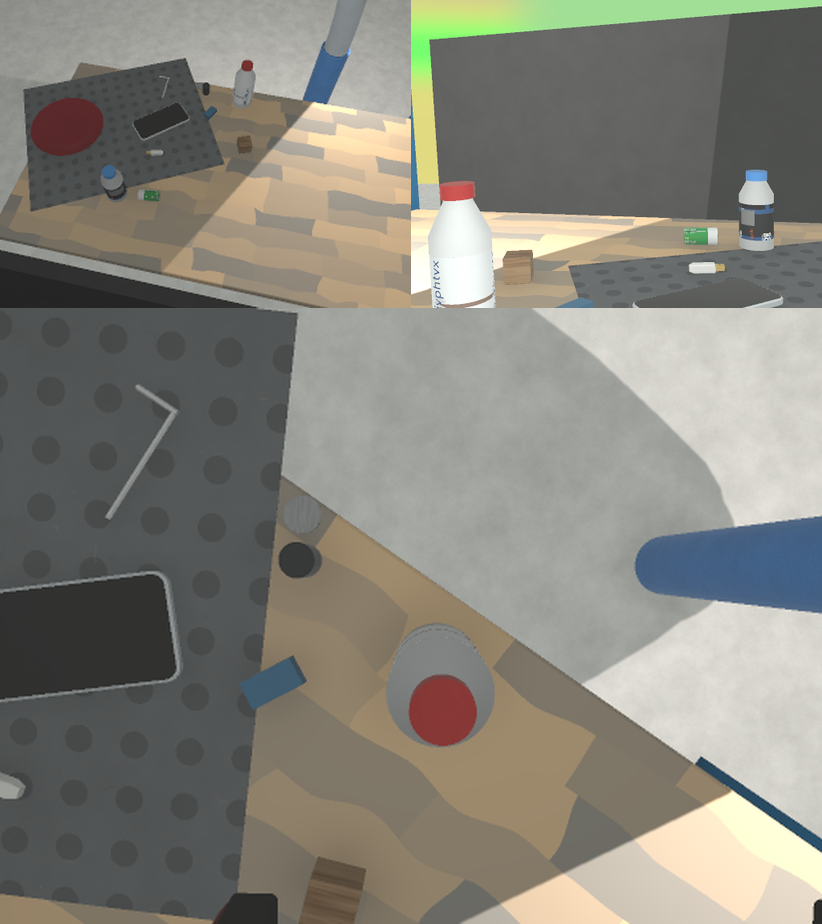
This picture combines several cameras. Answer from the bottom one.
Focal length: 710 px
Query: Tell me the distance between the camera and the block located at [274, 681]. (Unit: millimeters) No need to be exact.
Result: Maybe 447mm.
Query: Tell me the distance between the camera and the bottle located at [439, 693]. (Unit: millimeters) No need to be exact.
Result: Maybe 310mm.
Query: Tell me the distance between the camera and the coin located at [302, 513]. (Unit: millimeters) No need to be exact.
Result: Maybe 452mm.
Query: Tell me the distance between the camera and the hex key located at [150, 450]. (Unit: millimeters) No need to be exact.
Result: Maybe 449mm.
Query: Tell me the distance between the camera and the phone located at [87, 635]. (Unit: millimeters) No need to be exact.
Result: Maybe 453mm.
